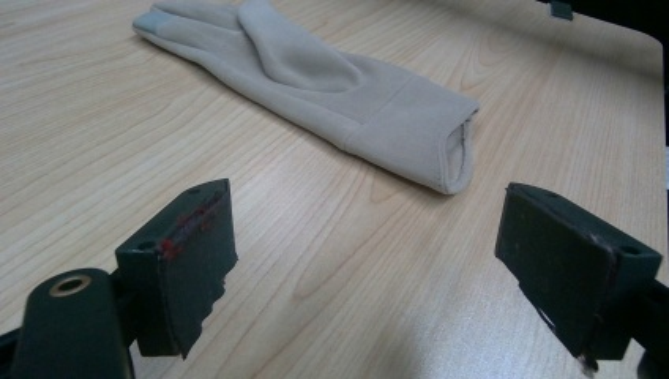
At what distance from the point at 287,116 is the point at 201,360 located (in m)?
0.131

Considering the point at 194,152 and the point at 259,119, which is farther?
the point at 259,119

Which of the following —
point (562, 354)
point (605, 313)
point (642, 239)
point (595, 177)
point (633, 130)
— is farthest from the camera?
point (633, 130)

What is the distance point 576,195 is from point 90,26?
33.5 centimetres

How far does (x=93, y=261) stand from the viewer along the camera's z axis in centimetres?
12.9

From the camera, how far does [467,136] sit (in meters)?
0.199

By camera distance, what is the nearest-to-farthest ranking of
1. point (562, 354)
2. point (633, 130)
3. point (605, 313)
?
point (605, 313) < point (562, 354) < point (633, 130)

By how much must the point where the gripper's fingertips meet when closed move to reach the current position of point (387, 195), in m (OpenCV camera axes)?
(0.016, -0.005, 0.053)

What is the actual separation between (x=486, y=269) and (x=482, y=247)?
0.011m

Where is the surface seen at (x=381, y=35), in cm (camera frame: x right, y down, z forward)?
(3.8, -12.8, 28.3)

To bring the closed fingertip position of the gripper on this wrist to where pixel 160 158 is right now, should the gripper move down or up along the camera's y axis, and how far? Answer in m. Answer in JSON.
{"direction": "up", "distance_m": 0.023}

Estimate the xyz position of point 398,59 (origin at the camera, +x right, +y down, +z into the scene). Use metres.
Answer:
(0.048, -0.099, 0.258)

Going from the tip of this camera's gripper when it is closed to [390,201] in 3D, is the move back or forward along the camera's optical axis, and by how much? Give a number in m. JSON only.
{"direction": "forward", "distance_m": 0.051}

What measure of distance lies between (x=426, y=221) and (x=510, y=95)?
0.141m

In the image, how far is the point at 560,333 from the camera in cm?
7.4

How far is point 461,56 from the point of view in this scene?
27.3 centimetres

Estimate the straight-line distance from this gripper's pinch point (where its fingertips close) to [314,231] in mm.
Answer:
41

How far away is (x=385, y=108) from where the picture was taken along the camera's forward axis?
210 millimetres

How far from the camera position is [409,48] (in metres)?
0.272

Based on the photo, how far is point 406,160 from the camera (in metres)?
0.174

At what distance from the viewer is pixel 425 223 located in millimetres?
158

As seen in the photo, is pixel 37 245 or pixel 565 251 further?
pixel 37 245

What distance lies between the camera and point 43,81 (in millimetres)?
199

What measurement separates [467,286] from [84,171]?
0.178m

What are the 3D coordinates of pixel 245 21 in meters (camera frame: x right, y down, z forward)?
(-0.059, -0.112, 0.226)

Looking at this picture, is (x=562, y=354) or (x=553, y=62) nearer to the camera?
(x=562, y=354)

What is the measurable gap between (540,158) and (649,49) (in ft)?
0.769
